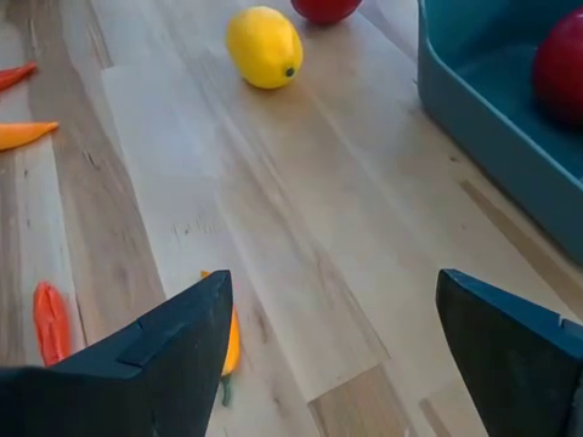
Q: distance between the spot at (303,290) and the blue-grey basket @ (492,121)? 13.1 centimetres
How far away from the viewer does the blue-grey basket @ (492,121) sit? 19.9 centimetres
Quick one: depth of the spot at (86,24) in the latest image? 36.3 centimetres
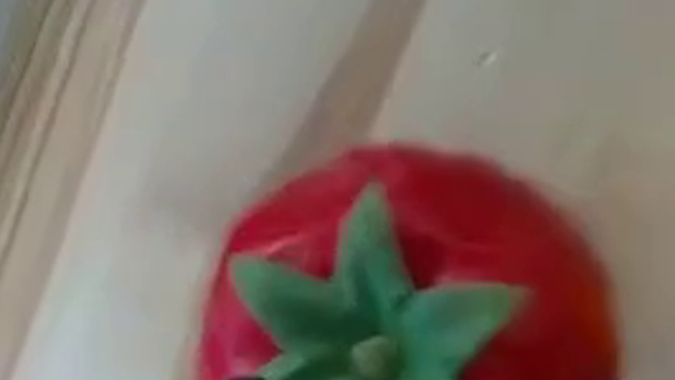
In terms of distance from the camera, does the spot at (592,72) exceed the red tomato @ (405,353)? yep
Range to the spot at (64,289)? 18.9 centimetres
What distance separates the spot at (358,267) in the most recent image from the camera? 11.2 centimetres
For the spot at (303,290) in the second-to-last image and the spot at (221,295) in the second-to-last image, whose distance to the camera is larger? the spot at (303,290) in the second-to-last image
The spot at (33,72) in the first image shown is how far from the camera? 32.8 centimetres
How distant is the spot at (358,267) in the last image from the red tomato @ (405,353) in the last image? 1.3 centimetres
